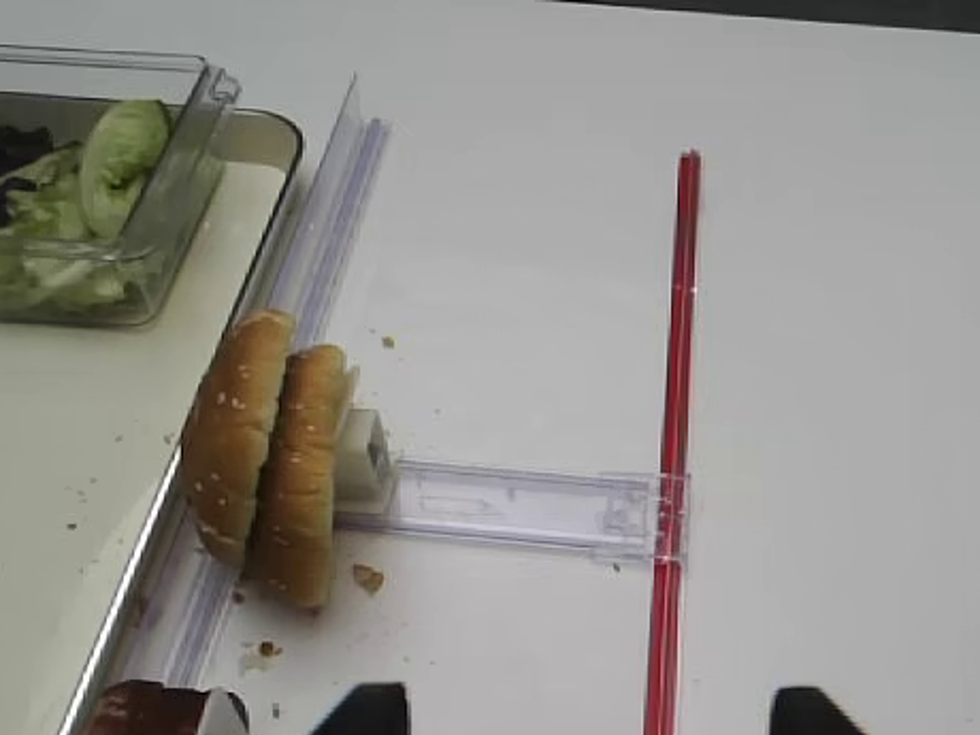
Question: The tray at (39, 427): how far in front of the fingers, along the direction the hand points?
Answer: 28.7 cm

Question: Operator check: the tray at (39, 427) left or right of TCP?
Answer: left

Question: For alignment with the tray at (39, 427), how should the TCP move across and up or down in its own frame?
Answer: left 21.5 cm, down 6.4 cm

